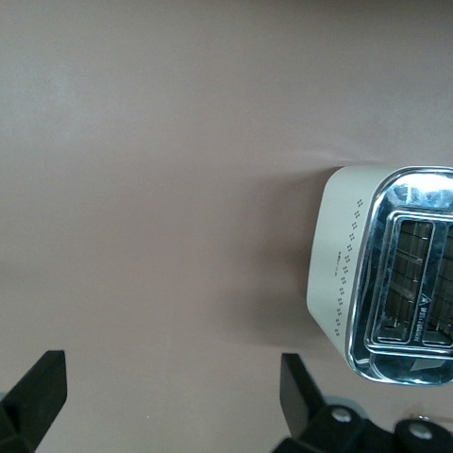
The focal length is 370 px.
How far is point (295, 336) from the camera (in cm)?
59.5
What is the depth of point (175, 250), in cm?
56.6
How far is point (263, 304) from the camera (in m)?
0.584
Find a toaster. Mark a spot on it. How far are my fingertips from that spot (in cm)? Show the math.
Where the fingertips would meet: pixel (176, 361), depth: about 16.4 cm
Toaster: pixel (404, 263), depth: about 41.9 cm
Ahead = object depth - fingertip depth = 41.9 - 16.4 = 25.5 cm
Right of the fingertips: about 24.6 cm
Down from the fingertips: about -1.8 cm
Distance = sqrt(ahead^2 + right^2 + down^2) = sqrt(25.5^2 + 24.6^2 + (-1.8)^2) = 35.5 cm
